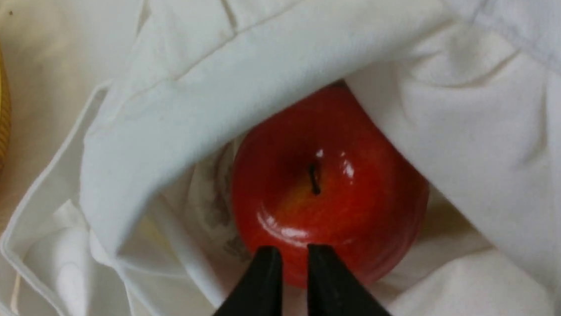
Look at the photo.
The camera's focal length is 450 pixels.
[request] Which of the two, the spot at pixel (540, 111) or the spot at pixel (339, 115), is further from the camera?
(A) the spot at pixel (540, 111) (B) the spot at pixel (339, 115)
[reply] B
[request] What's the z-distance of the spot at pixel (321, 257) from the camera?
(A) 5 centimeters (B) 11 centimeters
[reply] B
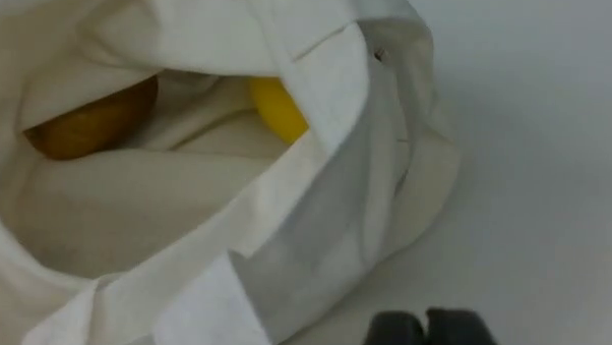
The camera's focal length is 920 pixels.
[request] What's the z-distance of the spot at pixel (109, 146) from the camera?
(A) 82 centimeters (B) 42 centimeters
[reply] B
